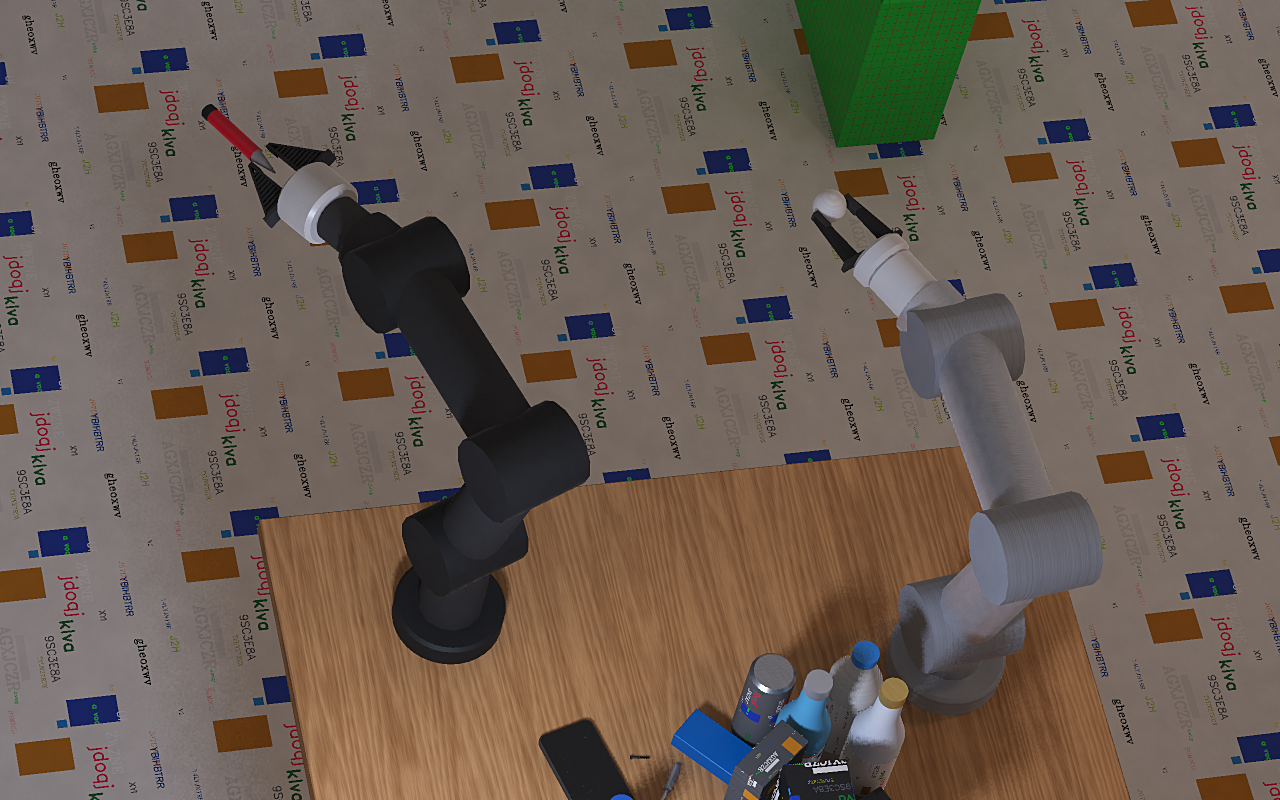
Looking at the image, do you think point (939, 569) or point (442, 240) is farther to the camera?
point (939, 569)

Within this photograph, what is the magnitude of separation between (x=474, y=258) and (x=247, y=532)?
57.8 cm

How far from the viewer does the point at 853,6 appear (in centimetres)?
679.2

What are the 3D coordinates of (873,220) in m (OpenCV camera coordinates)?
(0.272, -0.209, 5.459)

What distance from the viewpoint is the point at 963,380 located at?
17.298 feet

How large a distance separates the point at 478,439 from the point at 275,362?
1702mm

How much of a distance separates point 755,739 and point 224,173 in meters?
1.788

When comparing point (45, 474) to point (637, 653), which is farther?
point (45, 474)

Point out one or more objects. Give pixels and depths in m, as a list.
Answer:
- bottle (876, 739): 5.159 m
- plug (670, 780): 5.260 m

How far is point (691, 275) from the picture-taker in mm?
6784

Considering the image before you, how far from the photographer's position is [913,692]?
210.75 inches

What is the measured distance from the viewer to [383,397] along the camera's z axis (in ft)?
21.619

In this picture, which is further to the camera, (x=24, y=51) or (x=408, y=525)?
(x=24, y=51)

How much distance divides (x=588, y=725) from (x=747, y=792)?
25.4 centimetres

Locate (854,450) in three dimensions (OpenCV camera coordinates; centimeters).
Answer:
(30.5, 7.2, 666.0)

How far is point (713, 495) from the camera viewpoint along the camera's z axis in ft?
18.008

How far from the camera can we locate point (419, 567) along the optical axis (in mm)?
5205

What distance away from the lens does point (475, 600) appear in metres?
5.254
